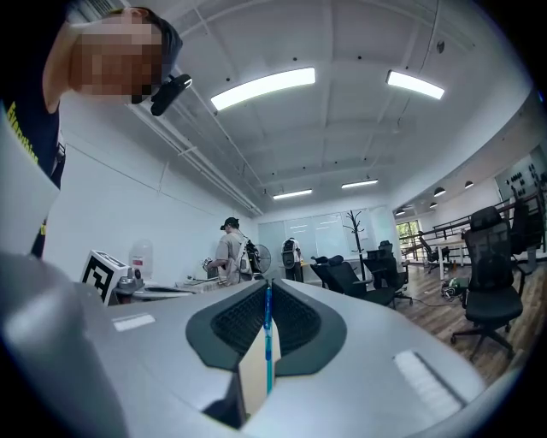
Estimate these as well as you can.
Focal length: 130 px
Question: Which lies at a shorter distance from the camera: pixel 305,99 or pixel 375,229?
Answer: pixel 305,99

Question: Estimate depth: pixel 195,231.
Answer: 2.32 m

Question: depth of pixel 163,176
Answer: 1.69 m

